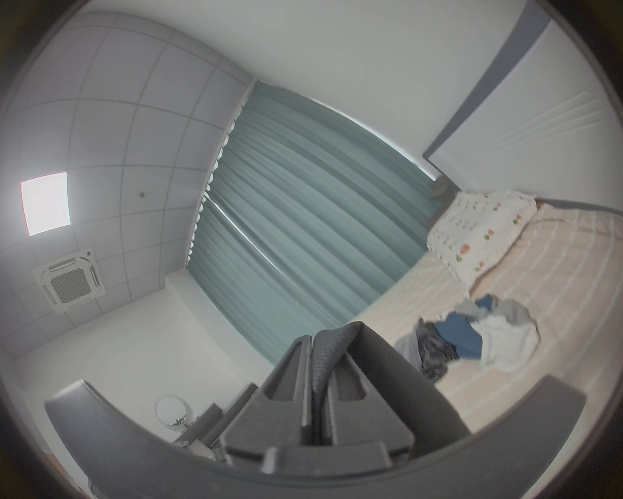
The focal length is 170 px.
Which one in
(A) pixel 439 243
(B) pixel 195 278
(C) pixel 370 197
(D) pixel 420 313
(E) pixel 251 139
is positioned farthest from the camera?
(B) pixel 195 278

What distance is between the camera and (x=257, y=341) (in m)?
2.498

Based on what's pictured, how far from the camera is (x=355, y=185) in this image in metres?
1.435

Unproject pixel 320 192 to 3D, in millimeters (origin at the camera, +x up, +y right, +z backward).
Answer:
(553, 96, -1565)

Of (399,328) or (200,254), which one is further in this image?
(200,254)

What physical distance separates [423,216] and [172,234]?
323.8 cm

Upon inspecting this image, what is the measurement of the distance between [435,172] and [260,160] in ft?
5.663

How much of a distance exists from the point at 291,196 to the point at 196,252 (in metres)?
2.077

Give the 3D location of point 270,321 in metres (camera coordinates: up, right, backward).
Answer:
(-1.023, -0.575, -2.245)

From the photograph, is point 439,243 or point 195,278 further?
point 195,278

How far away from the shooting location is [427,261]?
952mm

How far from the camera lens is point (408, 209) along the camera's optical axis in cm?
131.7

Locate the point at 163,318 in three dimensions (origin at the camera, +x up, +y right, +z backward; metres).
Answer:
(-1.194, -2.586, -2.211)

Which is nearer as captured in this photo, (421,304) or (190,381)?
(421,304)

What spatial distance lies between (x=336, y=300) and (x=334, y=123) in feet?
5.851

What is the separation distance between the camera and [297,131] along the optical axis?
149.0 cm

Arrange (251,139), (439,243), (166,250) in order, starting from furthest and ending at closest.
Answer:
(166,250)
(251,139)
(439,243)

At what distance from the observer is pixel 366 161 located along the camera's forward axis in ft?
4.430

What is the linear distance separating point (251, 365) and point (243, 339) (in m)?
0.465

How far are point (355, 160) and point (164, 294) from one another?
375.1cm

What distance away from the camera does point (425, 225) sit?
1.289 m

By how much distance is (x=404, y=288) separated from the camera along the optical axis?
3.296 ft

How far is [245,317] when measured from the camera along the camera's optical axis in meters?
2.447
